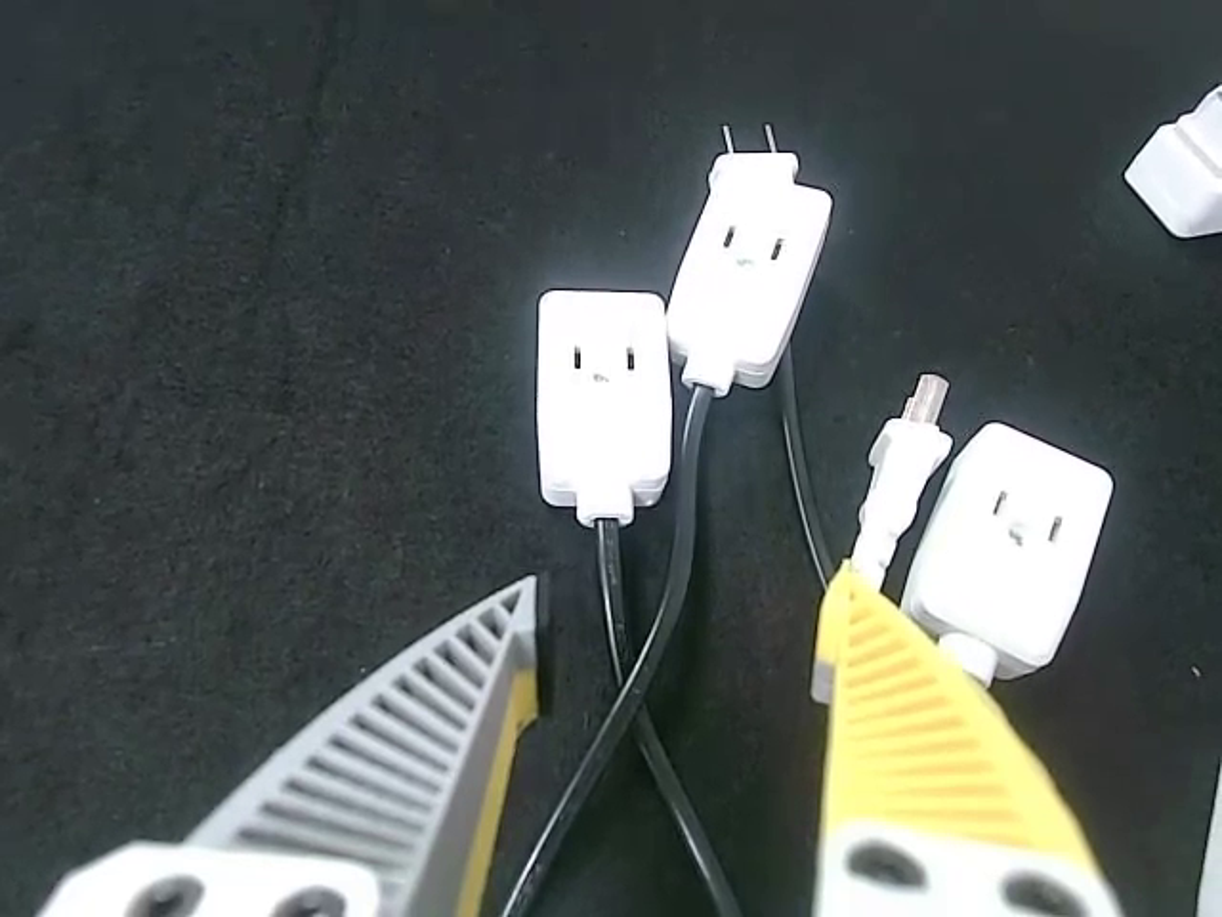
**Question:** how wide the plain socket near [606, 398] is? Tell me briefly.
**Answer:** 1.2 in

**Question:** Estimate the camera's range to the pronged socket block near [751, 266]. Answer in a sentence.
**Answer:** The pronged socket block near [751, 266] sits about 8.1 in away.

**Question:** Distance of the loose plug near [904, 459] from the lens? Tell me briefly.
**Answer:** Maybe 7.5 in.

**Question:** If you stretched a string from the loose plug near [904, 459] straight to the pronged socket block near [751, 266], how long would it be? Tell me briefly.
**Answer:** About 2.2 in, straight-line.

